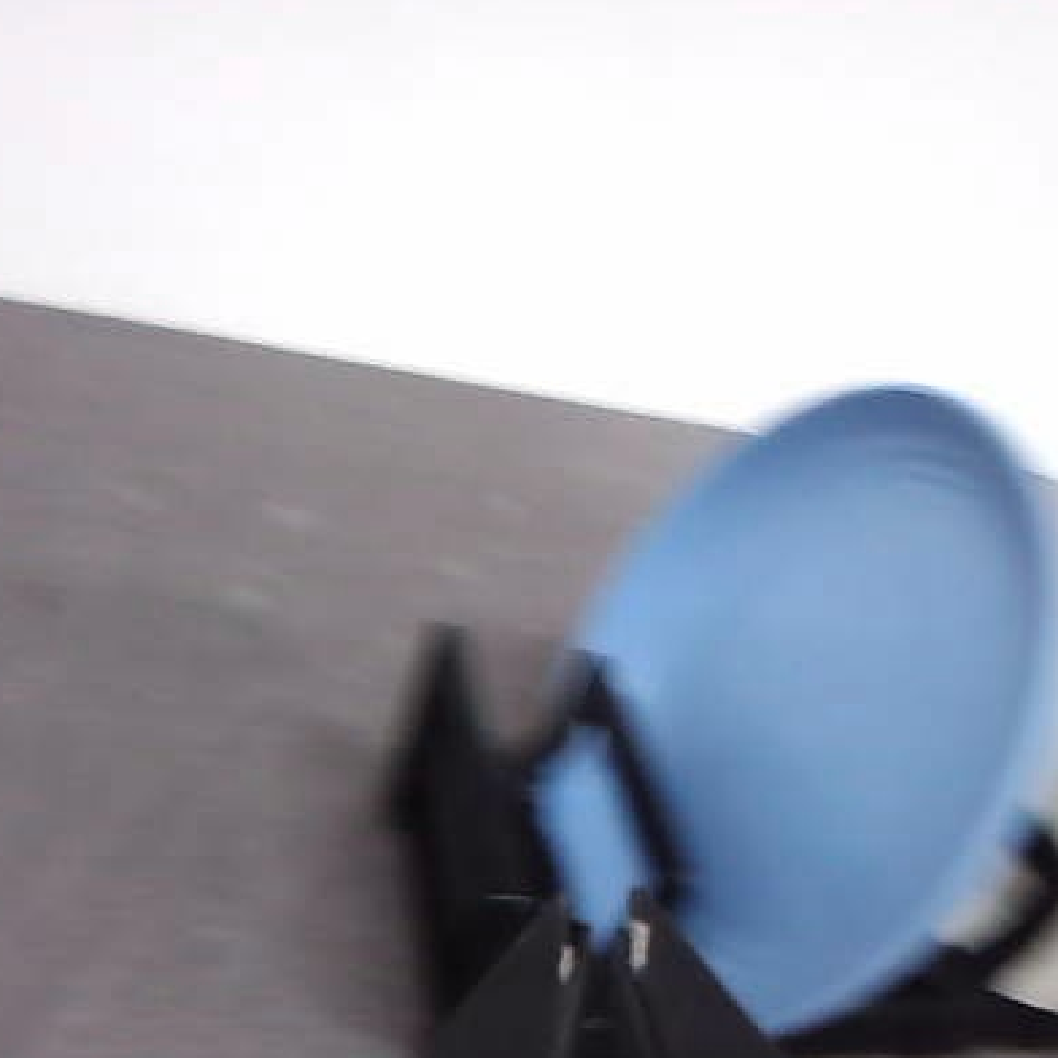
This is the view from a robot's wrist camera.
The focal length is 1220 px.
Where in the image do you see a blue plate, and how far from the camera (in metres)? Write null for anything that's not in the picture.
(848, 694), 0.390 m
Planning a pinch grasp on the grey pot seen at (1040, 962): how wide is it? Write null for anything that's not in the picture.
null
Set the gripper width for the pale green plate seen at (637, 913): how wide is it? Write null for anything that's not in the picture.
null
